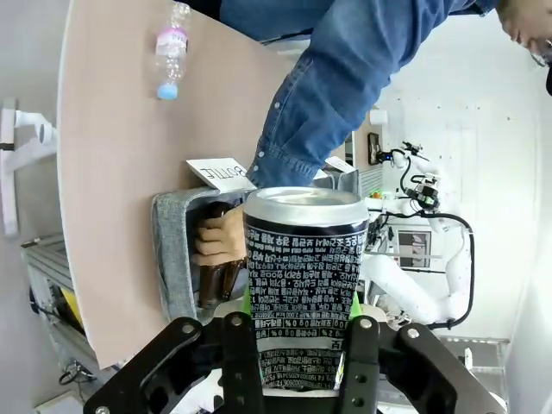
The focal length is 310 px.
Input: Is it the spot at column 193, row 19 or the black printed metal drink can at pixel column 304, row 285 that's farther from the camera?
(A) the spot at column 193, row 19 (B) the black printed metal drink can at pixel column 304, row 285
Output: A
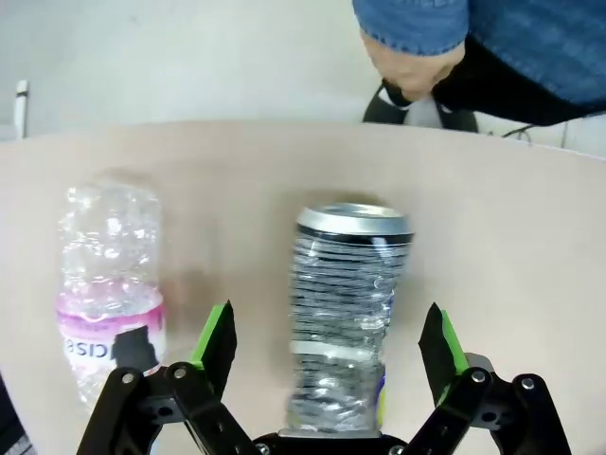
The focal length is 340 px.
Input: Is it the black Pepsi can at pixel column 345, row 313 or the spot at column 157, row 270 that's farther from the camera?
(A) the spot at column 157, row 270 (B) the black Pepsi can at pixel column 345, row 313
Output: A
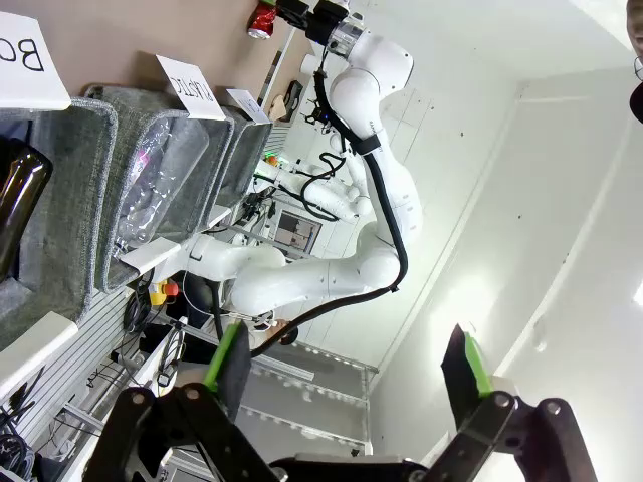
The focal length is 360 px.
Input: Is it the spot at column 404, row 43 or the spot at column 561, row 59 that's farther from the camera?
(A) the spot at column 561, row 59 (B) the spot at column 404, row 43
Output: B
